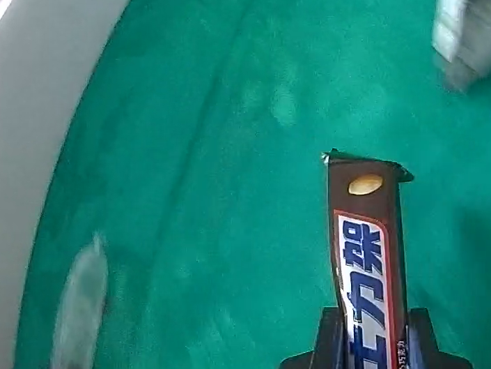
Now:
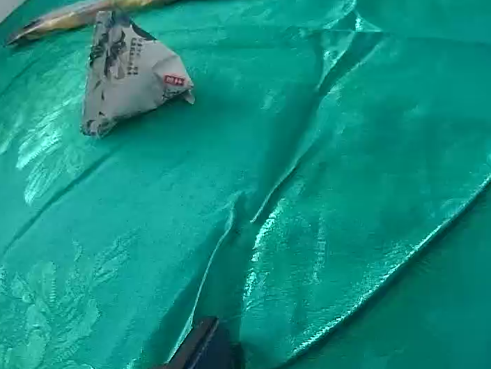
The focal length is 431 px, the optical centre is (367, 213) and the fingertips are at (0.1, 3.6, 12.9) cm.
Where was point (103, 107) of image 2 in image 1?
[469, 58]
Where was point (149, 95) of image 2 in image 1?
out of view
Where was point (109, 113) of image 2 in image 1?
[478, 65]
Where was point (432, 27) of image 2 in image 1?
out of view
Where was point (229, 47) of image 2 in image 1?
out of view
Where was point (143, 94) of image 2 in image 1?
out of view
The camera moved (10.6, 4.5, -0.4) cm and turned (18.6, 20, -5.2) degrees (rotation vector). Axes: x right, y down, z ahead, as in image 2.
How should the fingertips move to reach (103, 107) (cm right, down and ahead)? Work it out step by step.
In image 1: (469, 58)
Lens distortion: too large to triangulate
Estimated depth ≈ 16.8 cm
Right of the camera ≈ -12.2 cm
Down from the camera ≈ -4.9 cm
From the fingertips = (right, down, depth) - fingertips = (-12.2, -4.9, 16.8) - (0.1, 3.6, 12.9) = (-12.3, -8.5, 3.9) cm
Is that point where the fingertips would close? no
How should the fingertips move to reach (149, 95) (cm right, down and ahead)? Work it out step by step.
In image 1: out of view, so can't triangulate
Estimated depth ≈ 17.6 cm
Right of the camera ≈ -10.1 cm
Down from the camera ≈ -5.5 cm
From the fingertips = (right, down, depth) - fingertips = (-10.1, -5.5, 17.6) - (0.1, 3.6, 12.9) = (-10.2, -9.1, 4.7) cm
Is that point where the fingertips would close? no
